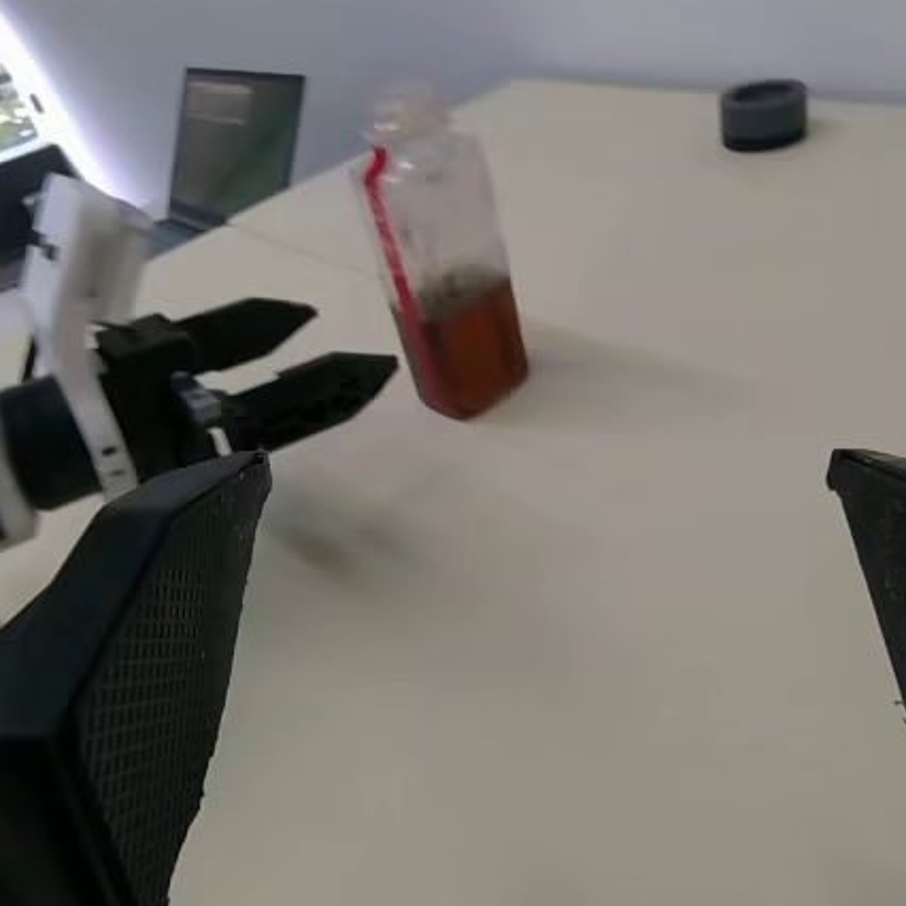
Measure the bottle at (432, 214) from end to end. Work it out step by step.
Actual size ≈ 15.0 cm
Endpoints: (402, 93), (483, 411)
Size in pixels = √((483 − 402)² + (411 − 93)²) = 328 px
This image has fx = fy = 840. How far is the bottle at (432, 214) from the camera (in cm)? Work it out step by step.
Depth = focal length × actual size / size in pixels = 840 × 15.0 / 328 = 38.4 cm
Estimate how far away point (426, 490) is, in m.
0.383
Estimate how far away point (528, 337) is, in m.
0.465
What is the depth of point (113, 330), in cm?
28.9
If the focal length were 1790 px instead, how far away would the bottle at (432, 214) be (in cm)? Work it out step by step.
Depth = focal length × actual size / size in pixels = 1790 × 15.0 / 328 = 81.9 cm
